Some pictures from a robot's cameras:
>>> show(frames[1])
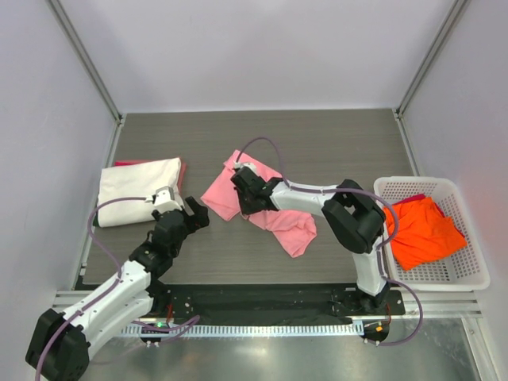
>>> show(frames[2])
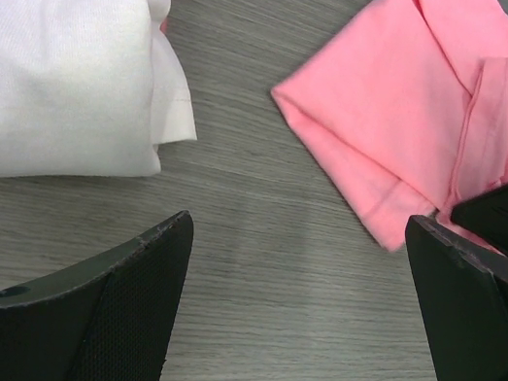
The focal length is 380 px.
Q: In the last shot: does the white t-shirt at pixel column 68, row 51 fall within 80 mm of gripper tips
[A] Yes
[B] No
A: B
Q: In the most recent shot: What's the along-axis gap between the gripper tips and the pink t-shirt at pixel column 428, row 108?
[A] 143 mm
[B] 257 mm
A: A
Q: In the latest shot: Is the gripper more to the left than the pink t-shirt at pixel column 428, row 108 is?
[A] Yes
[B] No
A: A
